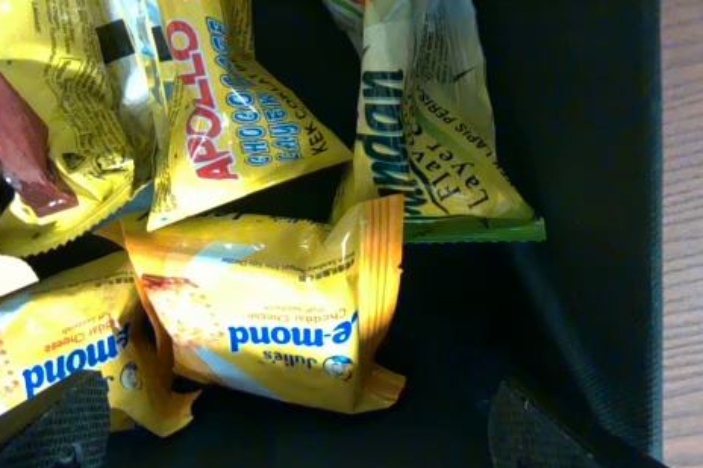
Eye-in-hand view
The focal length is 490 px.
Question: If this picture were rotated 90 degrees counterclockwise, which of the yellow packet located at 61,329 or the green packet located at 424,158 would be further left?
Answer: the green packet

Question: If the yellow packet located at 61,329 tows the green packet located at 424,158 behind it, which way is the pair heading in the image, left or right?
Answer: left

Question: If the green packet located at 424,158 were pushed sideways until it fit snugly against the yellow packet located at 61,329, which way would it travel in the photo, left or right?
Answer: left

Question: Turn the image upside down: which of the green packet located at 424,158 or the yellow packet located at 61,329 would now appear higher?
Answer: the yellow packet

